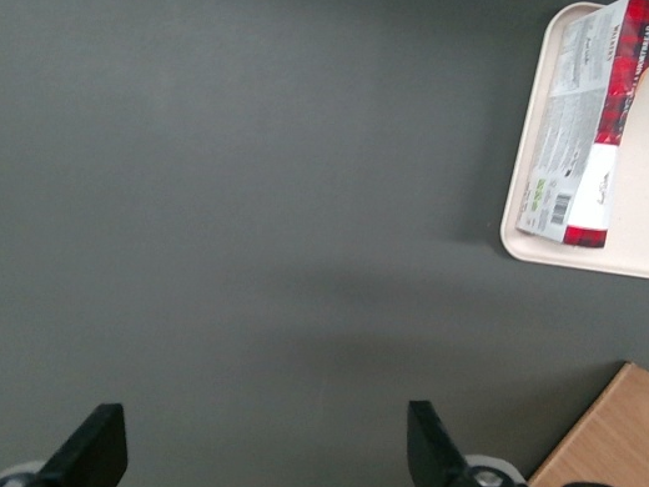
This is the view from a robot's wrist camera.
Prompt: lateral delta fingertips to the red cookie box located at [585, 132]
A. left by 11 in B. right by 11 in
Response: B

